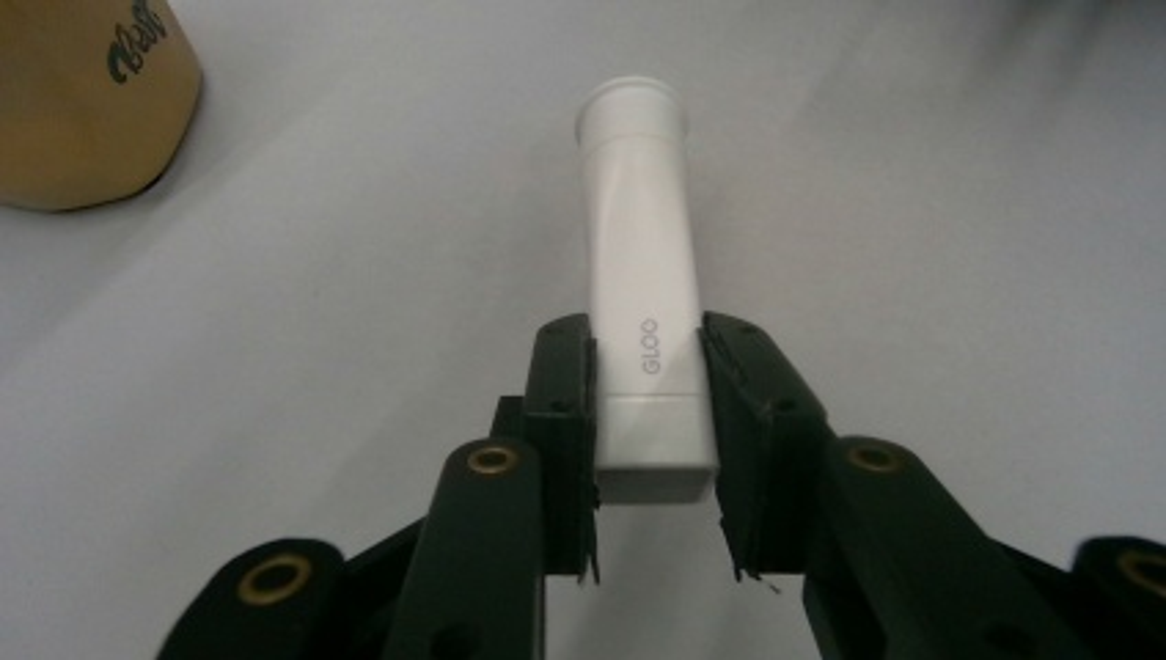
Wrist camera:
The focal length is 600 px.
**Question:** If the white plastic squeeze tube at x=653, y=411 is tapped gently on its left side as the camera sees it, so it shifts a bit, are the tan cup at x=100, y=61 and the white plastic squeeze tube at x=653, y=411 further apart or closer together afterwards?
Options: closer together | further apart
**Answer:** further apart

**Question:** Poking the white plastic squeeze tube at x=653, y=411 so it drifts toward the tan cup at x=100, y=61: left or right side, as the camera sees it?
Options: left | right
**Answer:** right

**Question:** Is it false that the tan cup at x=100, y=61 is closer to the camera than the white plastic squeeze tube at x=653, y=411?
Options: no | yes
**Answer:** yes

